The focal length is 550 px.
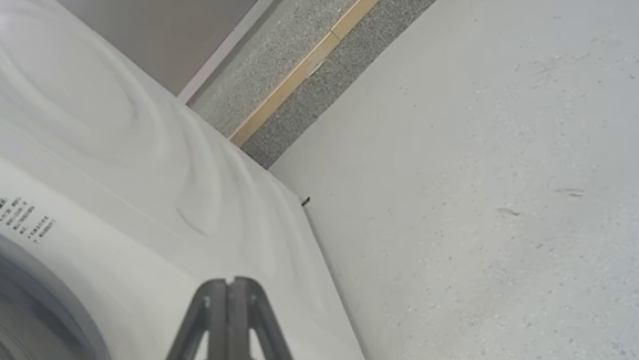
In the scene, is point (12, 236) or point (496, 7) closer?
point (12, 236)

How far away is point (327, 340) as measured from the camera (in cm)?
60.8

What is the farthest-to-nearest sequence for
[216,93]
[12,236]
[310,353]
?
1. [216,93]
2. [310,353]
3. [12,236]

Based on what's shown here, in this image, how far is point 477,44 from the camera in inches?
36.14

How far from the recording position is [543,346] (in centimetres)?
55.3

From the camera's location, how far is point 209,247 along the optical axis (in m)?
0.55

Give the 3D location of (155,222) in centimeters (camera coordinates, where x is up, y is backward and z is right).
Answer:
(-4.0, -49.8, -15.5)

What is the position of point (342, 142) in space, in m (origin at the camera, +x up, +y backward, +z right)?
(0.067, -1.017, 0.038)

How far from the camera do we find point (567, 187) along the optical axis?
650 mm

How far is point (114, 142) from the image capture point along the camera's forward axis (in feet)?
1.80

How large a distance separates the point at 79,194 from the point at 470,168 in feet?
1.70

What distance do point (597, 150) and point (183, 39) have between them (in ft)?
3.06

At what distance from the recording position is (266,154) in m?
1.14

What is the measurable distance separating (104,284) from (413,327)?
0.37m

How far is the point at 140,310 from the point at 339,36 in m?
0.73

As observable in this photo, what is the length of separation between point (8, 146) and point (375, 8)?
80.3cm

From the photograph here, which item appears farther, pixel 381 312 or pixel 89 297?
pixel 381 312

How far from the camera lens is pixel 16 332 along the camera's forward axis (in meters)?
0.43

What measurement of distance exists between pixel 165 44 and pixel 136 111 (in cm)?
67.6

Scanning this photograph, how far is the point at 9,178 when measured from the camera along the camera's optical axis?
0.40m

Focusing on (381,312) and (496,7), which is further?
(496,7)

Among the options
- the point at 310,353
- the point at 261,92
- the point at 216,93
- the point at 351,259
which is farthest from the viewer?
the point at 216,93

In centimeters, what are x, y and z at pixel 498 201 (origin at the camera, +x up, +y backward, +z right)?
(-2.7, -70.4, 21.3)
